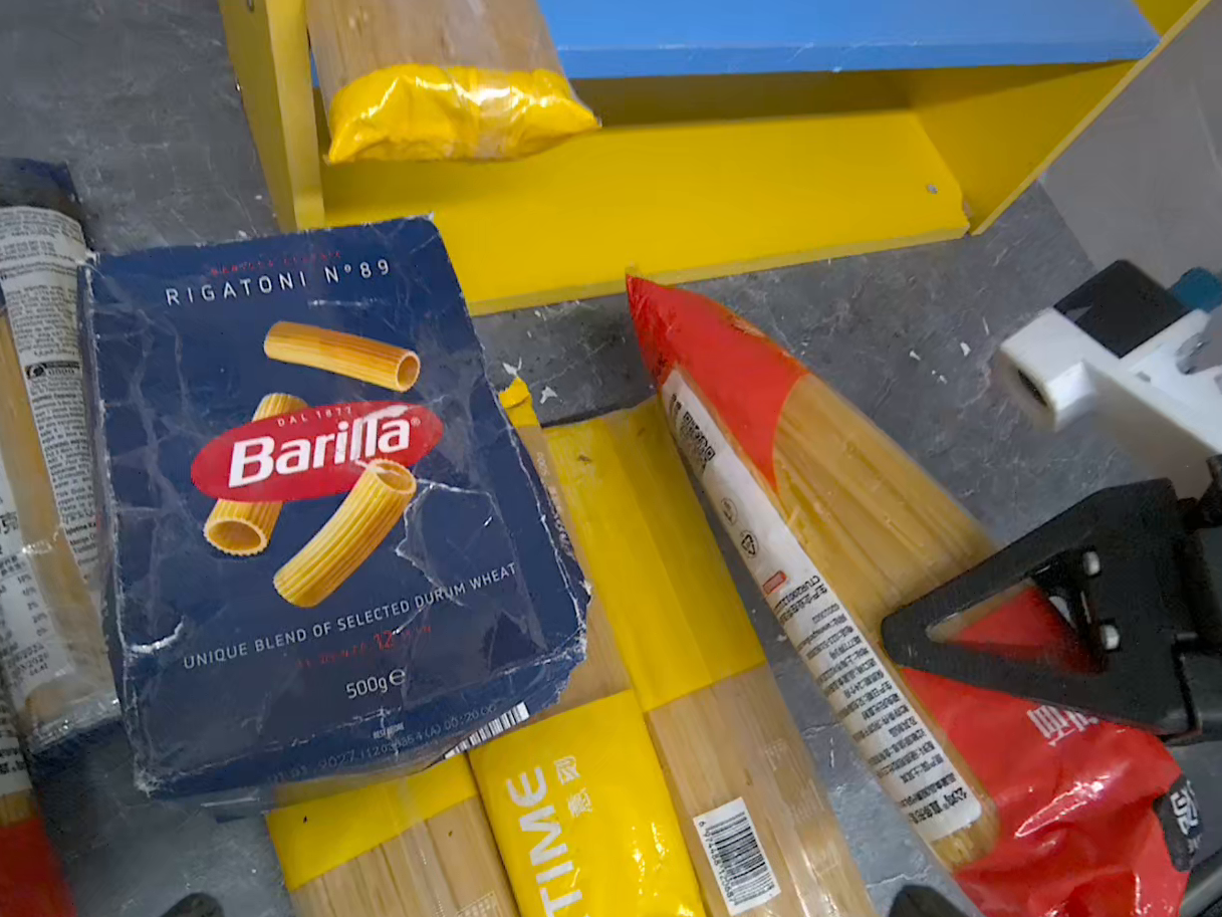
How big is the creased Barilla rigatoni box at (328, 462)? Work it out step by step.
Physical size ~ 20.5 cm
Endpoints: (302, 235), (365, 771)
Size in pixels = sqrt((365 - 302)**2 + (771 - 235)**2) = 540 px
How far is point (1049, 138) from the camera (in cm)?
46.3
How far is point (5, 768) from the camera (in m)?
0.232
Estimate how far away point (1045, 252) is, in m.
0.544
